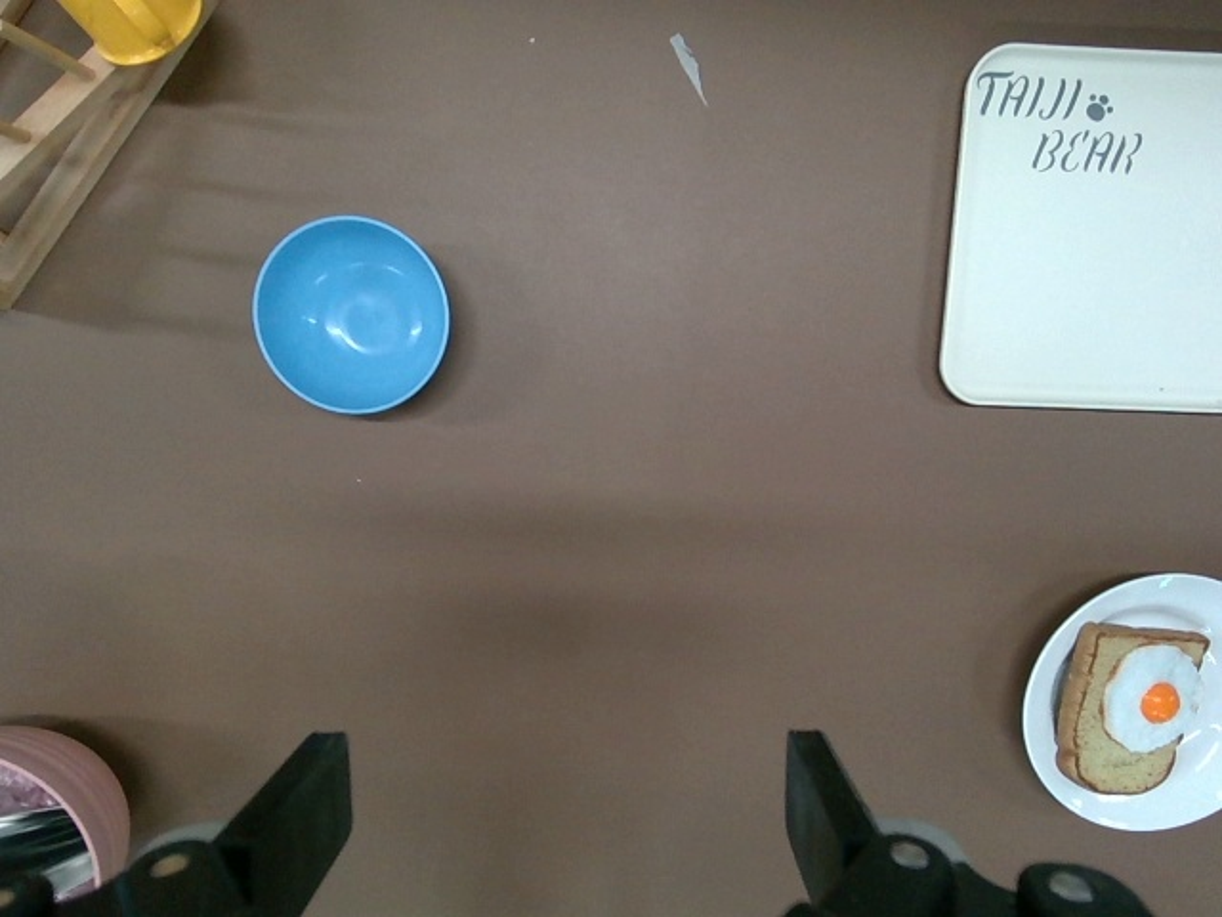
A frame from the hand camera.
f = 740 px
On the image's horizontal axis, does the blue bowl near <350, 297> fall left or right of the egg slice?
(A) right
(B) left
(B) left
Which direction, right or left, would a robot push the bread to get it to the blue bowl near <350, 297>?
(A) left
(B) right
(A) left
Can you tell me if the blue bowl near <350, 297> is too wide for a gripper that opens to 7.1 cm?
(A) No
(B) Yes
(B) Yes
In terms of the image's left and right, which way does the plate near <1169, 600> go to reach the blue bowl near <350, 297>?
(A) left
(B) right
(A) left
